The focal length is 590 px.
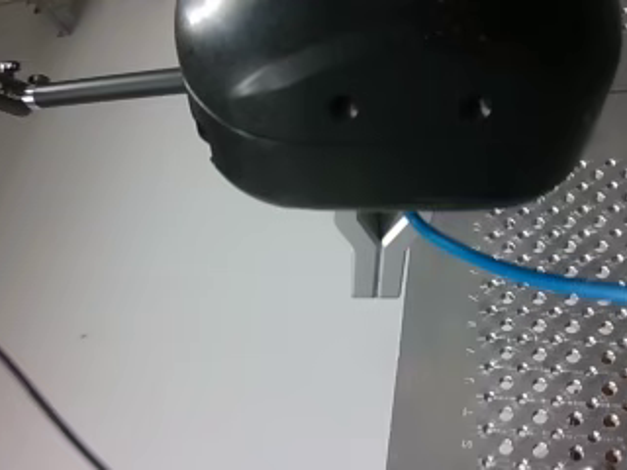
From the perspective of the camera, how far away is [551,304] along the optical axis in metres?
0.393

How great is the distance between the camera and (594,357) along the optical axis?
36.7cm

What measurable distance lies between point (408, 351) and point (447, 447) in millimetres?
69

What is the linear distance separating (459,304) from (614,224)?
0.396 feet

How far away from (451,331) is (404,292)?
0.046 meters

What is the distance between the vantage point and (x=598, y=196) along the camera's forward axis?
16.69 inches

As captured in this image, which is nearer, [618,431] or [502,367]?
[618,431]

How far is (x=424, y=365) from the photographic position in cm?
39.9

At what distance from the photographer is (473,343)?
396mm

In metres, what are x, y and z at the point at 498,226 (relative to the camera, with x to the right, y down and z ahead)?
(0.137, -0.007, 0.437)

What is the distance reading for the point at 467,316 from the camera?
1.338 feet

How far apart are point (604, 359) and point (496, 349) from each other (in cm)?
6.5

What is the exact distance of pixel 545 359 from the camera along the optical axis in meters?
0.376

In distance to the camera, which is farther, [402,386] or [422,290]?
[422,290]

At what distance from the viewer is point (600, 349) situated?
369 millimetres

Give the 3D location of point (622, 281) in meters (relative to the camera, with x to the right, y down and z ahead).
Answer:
(0.204, 0.030, 0.387)

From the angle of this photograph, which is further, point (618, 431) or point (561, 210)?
point (561, 210)
